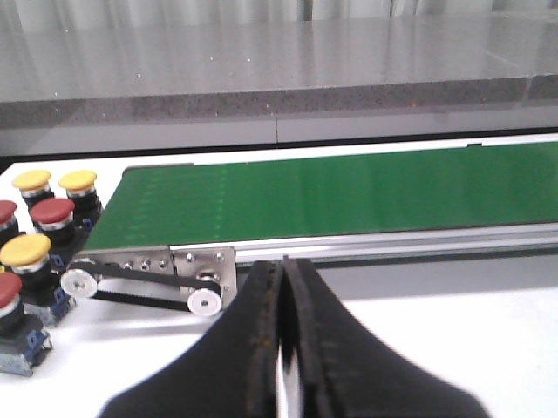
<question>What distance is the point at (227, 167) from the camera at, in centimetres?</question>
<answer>47.6 cm</answer>
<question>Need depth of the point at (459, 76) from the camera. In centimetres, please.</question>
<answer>63.5 cm</answer>
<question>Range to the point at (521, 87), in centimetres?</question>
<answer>62.9 cm</answer>
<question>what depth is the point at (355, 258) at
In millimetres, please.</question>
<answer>369 mm</answer>
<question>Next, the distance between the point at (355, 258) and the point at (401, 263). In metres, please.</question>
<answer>0.084 m</answer>
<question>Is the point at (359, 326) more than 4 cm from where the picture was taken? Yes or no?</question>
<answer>Yes</answer>
